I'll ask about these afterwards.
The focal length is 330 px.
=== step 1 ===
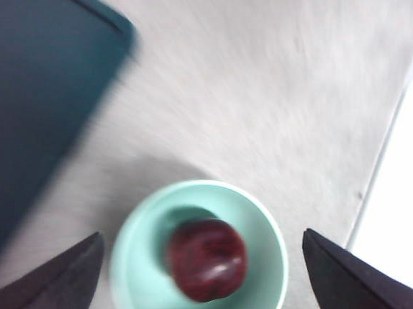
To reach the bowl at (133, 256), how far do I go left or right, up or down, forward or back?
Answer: left 5.4 cm; down 8.1 cm; forward 9.8 cm
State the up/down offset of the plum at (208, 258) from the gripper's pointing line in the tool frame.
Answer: down 7.1 cm
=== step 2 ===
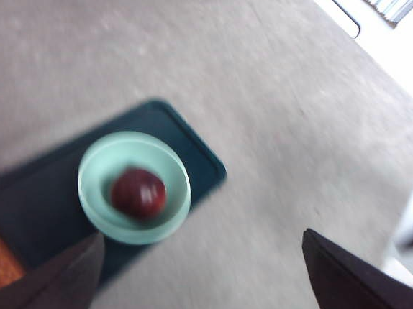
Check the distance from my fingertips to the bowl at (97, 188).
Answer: 28.2 cm
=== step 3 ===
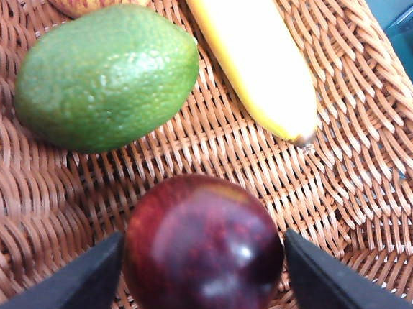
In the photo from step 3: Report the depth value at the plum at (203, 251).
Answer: 10.8 cm
